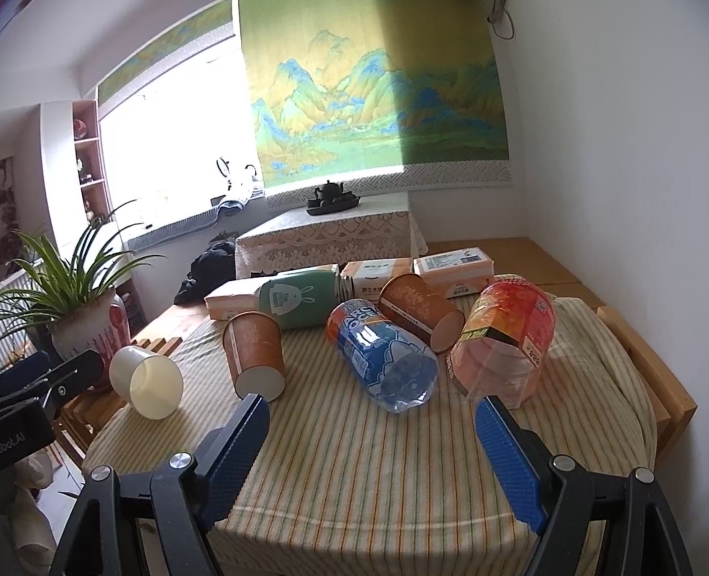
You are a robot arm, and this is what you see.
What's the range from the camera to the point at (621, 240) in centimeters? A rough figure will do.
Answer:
Around 75 cm.
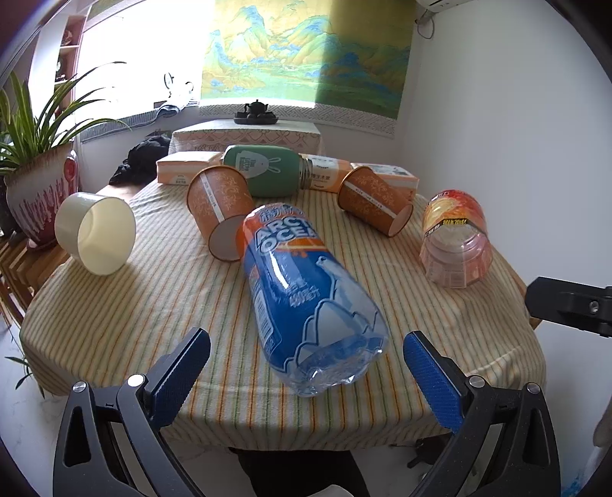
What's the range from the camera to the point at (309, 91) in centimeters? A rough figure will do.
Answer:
Around 133 cm.
